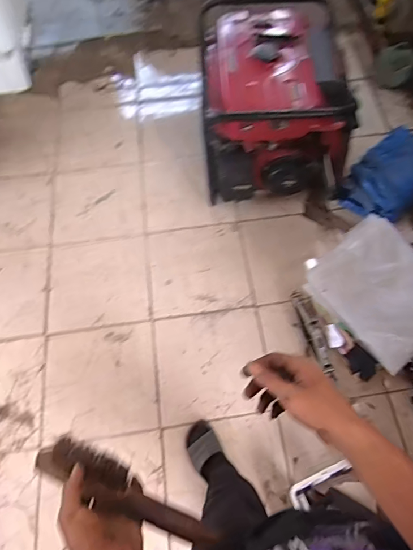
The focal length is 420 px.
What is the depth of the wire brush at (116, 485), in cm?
49.4
